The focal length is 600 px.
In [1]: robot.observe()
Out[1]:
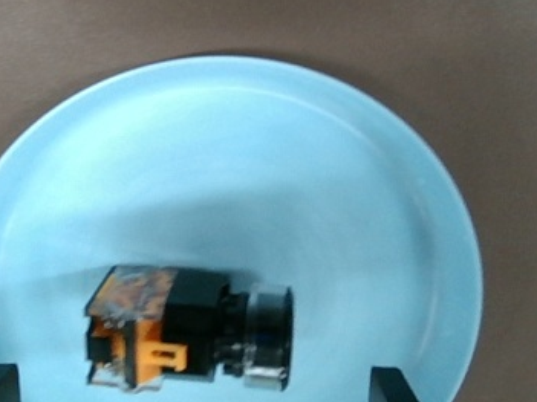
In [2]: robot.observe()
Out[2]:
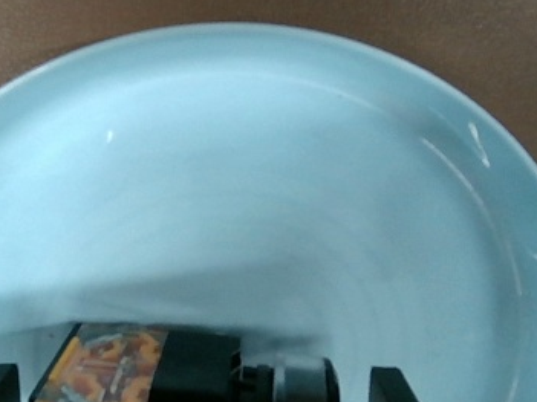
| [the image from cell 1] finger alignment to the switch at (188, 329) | left by 3 millimeters, then up by 12 millimeters |
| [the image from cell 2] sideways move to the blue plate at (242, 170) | right by 13 millimeters |
